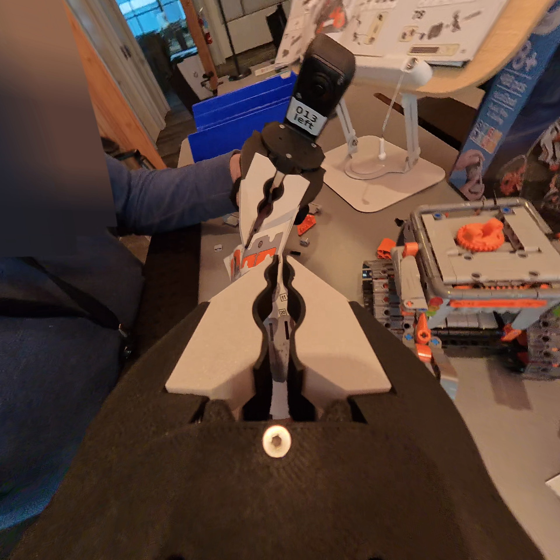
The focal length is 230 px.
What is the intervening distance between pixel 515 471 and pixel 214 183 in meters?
0.442

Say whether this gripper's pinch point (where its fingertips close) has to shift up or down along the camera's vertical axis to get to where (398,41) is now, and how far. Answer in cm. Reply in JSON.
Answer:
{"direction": "up", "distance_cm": 25.8}

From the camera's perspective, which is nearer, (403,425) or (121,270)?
(403,425)

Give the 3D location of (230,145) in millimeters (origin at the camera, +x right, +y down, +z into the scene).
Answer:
(-111, -304, 530)

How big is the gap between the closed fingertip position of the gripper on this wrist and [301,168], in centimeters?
14.1

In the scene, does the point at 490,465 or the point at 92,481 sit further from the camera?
the point at 490,465

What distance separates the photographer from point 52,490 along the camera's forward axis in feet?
0.753

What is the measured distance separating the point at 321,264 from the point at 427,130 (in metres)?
0.438

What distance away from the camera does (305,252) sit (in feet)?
1.203

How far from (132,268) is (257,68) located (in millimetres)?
2968

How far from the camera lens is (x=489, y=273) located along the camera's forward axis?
16.0cm

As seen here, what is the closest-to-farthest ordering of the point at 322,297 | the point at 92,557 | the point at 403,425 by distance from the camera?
the point at 92,557 → the point at 403,425 → the point at 322,297

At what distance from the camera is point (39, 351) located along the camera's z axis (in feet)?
0.689

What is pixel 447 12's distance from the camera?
0.777ft

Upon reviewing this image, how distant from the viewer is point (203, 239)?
0.443 metres

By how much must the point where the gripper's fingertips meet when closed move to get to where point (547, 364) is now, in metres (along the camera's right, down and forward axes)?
(0.210, 0.081, 0.033)

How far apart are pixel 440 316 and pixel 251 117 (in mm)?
514

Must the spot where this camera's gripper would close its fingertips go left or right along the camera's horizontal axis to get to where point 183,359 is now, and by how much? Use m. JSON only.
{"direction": "left", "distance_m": 0.030}

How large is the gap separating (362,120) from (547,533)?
0.704 meters

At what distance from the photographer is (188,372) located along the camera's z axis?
0.221 feet

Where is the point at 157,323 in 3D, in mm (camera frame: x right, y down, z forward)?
(-169, 60, 322)

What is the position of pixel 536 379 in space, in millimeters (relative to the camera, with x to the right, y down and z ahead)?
(230, 89, 210)

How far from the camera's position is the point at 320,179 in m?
0.253

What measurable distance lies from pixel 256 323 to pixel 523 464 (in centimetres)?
25.5

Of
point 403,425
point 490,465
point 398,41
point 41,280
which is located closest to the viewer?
point 403,425

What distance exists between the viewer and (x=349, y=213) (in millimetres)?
396
